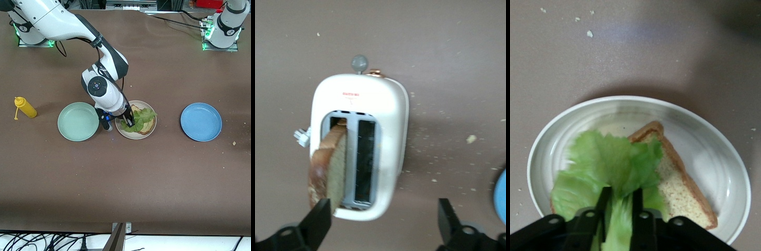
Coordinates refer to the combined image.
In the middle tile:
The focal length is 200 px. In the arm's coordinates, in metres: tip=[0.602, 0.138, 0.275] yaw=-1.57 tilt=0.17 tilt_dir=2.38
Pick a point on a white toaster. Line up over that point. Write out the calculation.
White toaster: at (385, 110)
Spot straight below the gripper: (401, 148)
Offset right in the picture ≈ -0.019 m
Offset up in the picture ≈ 0.061 m
Picture right, in the arm's axes = (cos(yaw), sin(yaw)) = (cos(-1.57), sin(-1.57)) = (0.001, -1.000)
Picture up, in the arm's axes = (-sin(yaw), cos(yaw)) = (1.000, 0.001)
Move = offset right × picture right + offset up × picture up = -0.019 × (0.001, -1.000) + 0.061 × (1.000, 0.001) = (0.061, 0.019) m
New position = tip + move = (0.602, 0.138) + (0.061, 0.019) = (0.663, 0.157) m
Distance to move = √(0.061² + 0.019²) = 0.064 m
Lined up before the move (within 0.02 m)? 0.064 ≥ 0.02, so no
